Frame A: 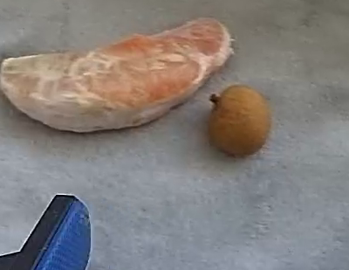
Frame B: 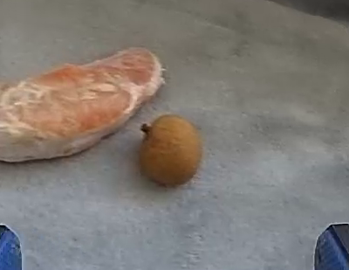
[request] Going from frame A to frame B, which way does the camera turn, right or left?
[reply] right
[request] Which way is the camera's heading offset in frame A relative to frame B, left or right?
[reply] left
